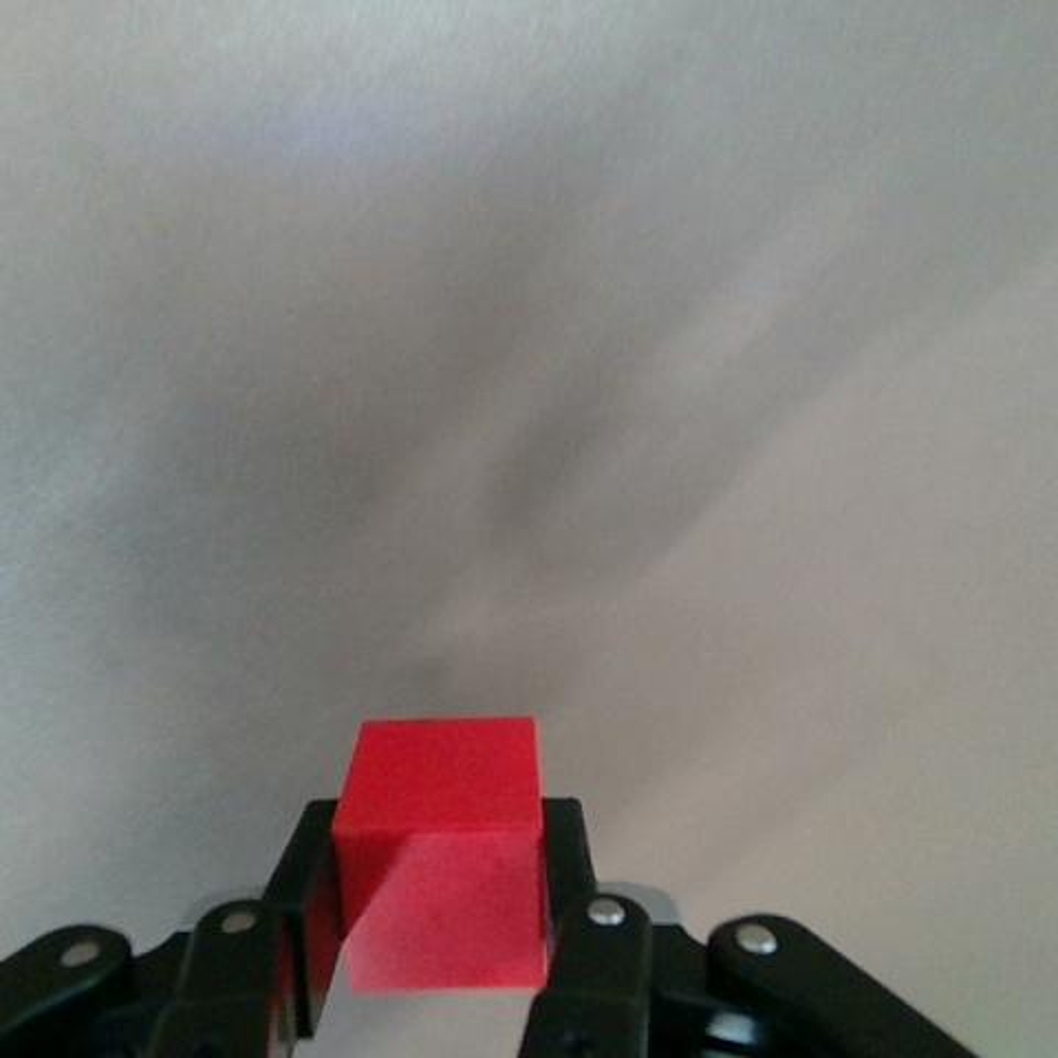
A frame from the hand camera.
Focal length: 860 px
1. Would the red cube at (441,849) go between two walls 1.4 centimeters apart? True or false?
false
2. What's the distance from my viewpoint to the red cube at (441,849)?
Estimated at 14.0 centimeters.
